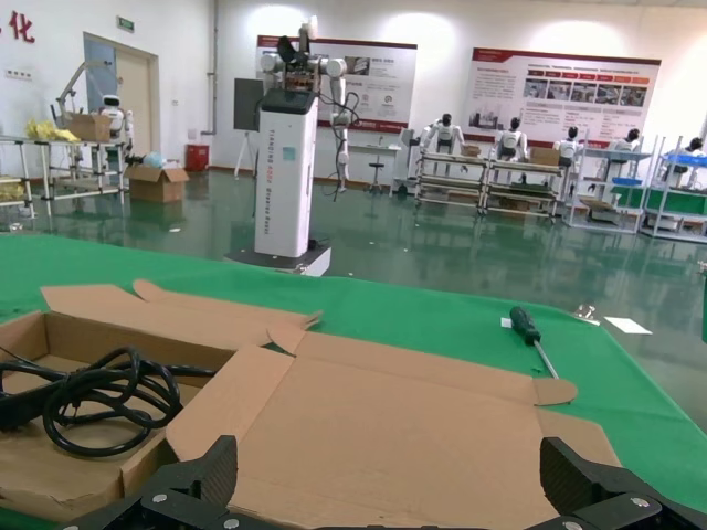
The distance from the camera to the point at (192, 69) is 21.2 feet.
Between the point at (428, 104) and the point at (12, 261), the distance is 20.4 feet.
From where the picture was taken, the point at (559, 462) is about 0.4 feet away.
The point at (551, 207) is at a depth of 19.2 feet.
The distance from the camera to the point at (12, 261) is 2.5 feet.
